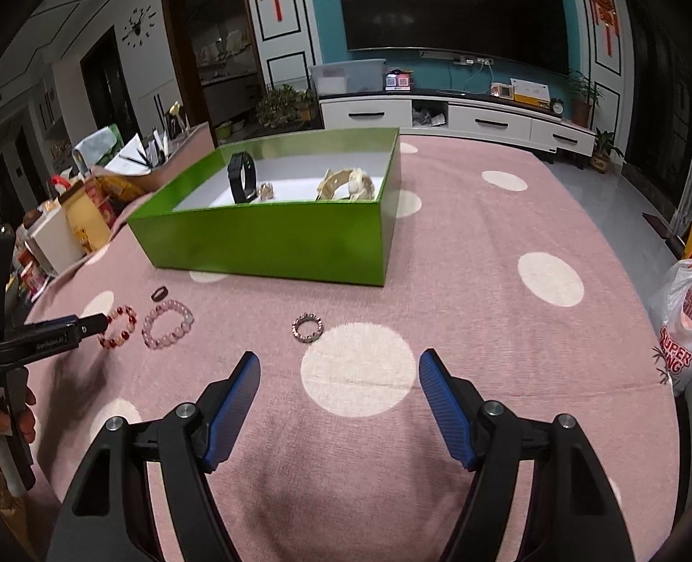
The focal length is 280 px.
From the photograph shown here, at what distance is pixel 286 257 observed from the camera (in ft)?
0.70

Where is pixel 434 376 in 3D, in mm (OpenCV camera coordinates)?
(35, 38, 100)

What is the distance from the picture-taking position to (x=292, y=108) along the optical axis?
67.45 inches

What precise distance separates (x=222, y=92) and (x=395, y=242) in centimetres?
353.7

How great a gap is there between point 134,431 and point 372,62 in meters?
1.90

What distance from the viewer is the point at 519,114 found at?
1294mm

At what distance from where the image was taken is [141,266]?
287 mm

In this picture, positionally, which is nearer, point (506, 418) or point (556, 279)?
point (506, 418)

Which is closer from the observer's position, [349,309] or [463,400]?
[463,400]

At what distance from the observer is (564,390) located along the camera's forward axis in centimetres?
12.7

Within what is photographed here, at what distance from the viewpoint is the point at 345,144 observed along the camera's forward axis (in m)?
0.33

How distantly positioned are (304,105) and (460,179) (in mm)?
1835

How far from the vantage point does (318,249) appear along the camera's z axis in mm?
200

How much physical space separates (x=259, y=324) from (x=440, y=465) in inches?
6.26

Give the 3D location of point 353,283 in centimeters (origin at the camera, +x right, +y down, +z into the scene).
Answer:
(0.6, 0.2, 21.8)

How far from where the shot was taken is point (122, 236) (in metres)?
0.37

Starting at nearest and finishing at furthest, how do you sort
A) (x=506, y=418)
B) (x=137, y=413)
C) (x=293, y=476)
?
1. (x=506, y=418)
2. (x=293, y=476)
3. (x=137, y=413)

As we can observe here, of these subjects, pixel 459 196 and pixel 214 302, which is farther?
pixel 459 196

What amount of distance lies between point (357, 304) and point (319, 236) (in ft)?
0.19

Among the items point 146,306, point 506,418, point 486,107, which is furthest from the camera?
point 486,107

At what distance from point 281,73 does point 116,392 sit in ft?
7.54

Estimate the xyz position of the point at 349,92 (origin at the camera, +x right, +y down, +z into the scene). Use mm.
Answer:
(30, -1235, 1500)

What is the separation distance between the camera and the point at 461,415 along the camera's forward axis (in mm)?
73
